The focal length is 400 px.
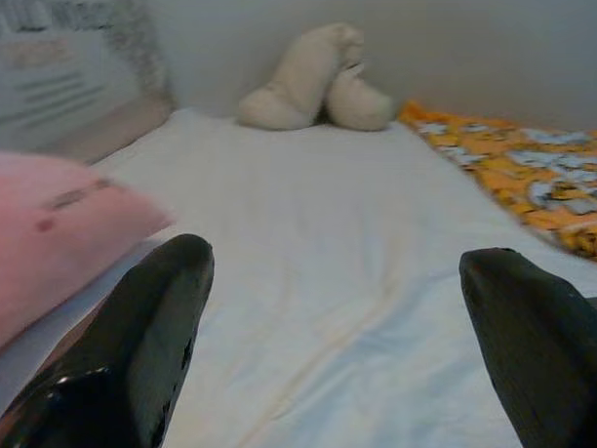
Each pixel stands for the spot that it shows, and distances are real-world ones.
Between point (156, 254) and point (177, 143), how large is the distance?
925mm

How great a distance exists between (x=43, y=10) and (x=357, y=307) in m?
0.810

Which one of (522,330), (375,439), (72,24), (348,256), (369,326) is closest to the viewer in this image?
(522,330)

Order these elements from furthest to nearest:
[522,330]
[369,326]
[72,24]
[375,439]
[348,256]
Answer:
[72,24]
[348,256]
[369,326]
[375,439]
[522,330]

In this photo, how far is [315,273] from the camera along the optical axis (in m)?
0.491

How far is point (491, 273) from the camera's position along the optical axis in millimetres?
87

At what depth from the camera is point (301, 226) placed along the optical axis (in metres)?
0.609

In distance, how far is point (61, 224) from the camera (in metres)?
0.364

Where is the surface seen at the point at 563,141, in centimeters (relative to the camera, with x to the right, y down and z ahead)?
(79.4, -24.8, 116.7)

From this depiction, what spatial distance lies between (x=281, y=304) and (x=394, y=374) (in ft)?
0.460

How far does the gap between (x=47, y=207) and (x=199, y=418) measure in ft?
0.760

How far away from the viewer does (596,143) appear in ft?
3.811

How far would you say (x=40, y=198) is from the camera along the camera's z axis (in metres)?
0.368

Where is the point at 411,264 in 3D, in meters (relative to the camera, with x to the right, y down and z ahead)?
(0.149, 0.054, 0.520)

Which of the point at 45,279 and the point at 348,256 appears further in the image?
the point at 348,256

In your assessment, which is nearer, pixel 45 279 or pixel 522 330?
pixel 522 330

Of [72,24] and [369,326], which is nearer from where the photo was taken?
[369,326]

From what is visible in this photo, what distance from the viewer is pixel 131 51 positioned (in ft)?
3.584

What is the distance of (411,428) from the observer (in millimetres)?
309

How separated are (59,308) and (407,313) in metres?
0.359

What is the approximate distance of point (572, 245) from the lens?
572 mm

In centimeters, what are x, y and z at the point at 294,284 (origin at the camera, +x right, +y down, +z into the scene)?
(-0.5, 7.2, 46.9)

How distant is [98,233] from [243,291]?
0.163m
